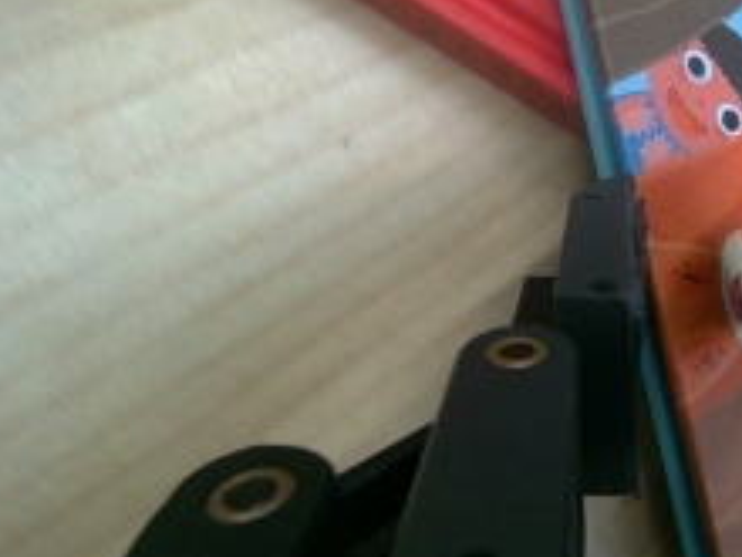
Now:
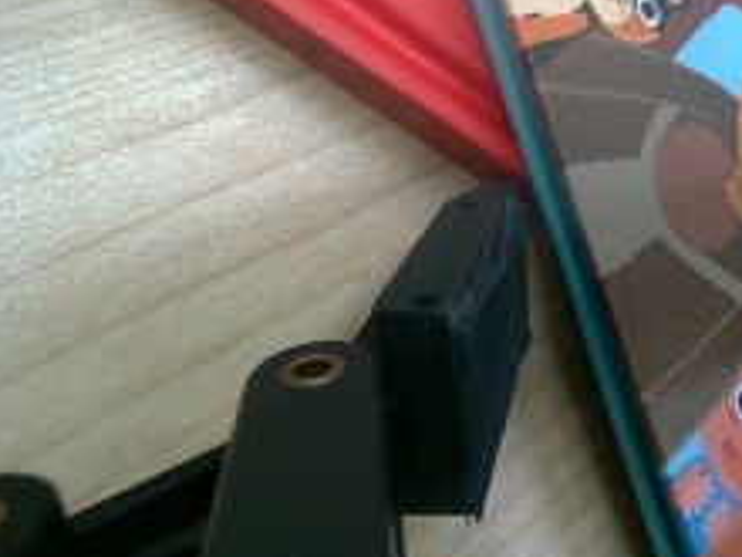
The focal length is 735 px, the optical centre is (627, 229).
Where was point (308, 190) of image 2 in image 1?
[283, 60]
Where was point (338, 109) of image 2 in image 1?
out of view
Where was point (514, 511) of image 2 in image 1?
hidden
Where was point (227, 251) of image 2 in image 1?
[213, 111]
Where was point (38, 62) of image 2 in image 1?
out of view
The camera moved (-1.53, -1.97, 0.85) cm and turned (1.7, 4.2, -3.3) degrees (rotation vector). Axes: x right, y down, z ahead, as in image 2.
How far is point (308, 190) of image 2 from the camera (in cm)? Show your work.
Same point in image 1: (283, 60)
Lens distortion: small
With the camera's turn undone = (283, 60) rotated by (-1.7, -4.2, 3.3) degrees = (228, 55)
Disparity in y = 55 - 190 = -135 px
Pixels from centre = 55 - 229 = -174 px
Depth = (focal length * move down - pixels from centre * move ahead) / disparity = (735 * (-1.97) - (-174) * 0.85) / (-135) = (-1447.95 - (-147.9)) / (-135) = -1300.05 / (-135) = 9.6 cm
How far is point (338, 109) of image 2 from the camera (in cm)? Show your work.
Same point in image 1: out of view, so can't triangulate
Estimated depth ≈ 9.9 cm
